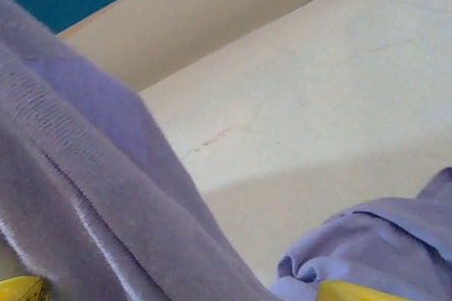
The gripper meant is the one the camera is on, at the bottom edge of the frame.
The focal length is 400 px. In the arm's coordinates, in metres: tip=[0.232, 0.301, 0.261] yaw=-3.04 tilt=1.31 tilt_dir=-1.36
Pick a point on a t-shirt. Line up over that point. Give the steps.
T-shirt: pixel (55, 164)
Spot straight below the gripper: (182, 297)
Error right in the picture ≈ -0.008 m
Error up in the picture ≈ 0.005 m
Picture right, in the arm's axes = (cos(yaw), sin(yaw)) = (cos(-3.04), sin(-3.04)) = (-0.995, -0.101)
Picture up, in the arm's axes = (-sin(yaw), cos(yaw)) = (0.101, -0.995)
Move = error right × picture right + error up × picture up = -0.008 × (-0.995, -0.101) + 0.005 × (0.101, -0.995) = (0.008, -0.004) m
New position = tip + move = (0.232, 0.301) + (0.008, -0.004) = (0.240, 0.297) m
Length of the move = √(0.008² + (-0.004)²) = 0.009 m
Lined up before moving (within 0.02 m)? 0.009 < 0.02, so yes
